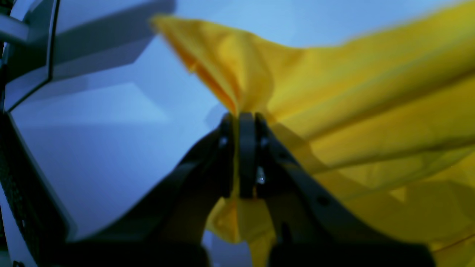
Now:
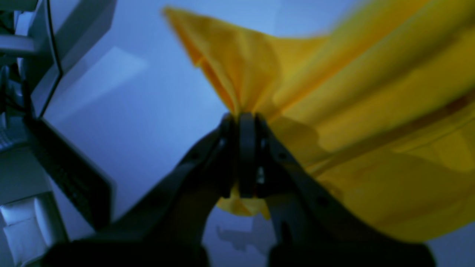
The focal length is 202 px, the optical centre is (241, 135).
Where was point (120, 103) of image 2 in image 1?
[116, 143]
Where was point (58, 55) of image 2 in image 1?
[53, 59]
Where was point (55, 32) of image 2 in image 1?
[58, 33]
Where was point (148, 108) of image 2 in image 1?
[151, 164]
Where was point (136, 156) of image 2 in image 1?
[118, 207]
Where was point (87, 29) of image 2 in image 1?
[101, 49]
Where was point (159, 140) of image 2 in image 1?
hidden
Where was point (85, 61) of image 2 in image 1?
[86, 80]
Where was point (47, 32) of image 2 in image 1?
[48, 30]
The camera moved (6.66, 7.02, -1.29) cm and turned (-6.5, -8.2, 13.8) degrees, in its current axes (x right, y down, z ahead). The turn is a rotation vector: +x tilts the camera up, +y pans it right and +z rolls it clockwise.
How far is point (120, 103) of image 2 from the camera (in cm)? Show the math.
Same point in image 1: (116, 143)
Lens distortion: small
With the camera's turn undone = (116, 143) rotated by (6.5, 8.2, -13.8) degrees = (156, 145)
Disparity in y = 145 − 103 = 42 px
Pixels from centre = 145 − 135 = 10 px
Depth = (focal length × move down − pixels from centre × move ahead) / disparity = (202 × 7.02 − 10 × (-1.29)) / 42 = (1418.04 − (-12.9)) / 42 = 1430.94 / 42 = 34.1 cm
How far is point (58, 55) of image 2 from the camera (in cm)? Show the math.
Same point in image 1: (53, 59)
Lens distortion: small
With the camera's turn undone = (53, 59) rotated by (6.5, 8.2, -13.8) degrees = (82, 83)
Disparity in y = 83 − 55 = 28 px
Pixels from centre = 83 − 135 = -52 px
Depth = (focal length × move down − pixels from centre × move ahead) / disparity = (202 × 7.02 − (-52) × (-1.29)) / 28 = (1418.04 − 67.08) / 28 = 1350.96 / 28 = 48.2 cm
